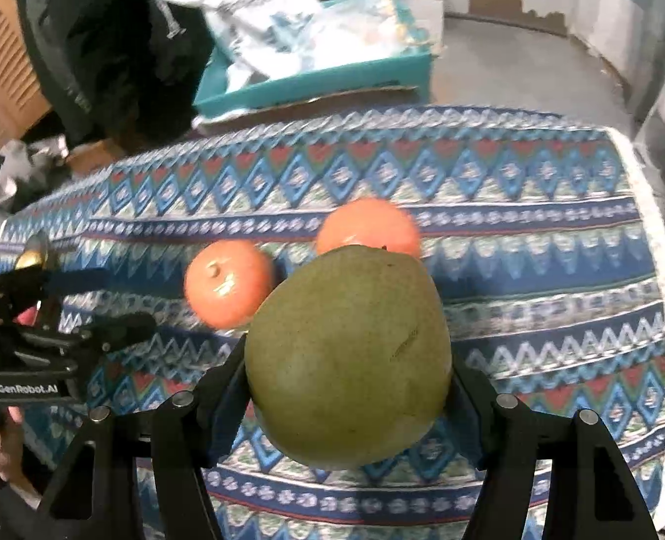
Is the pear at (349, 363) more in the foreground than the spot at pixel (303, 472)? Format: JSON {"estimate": true}
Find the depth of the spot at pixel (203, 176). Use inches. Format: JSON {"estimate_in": 10.5}
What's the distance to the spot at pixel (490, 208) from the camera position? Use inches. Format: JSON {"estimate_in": 8.4}
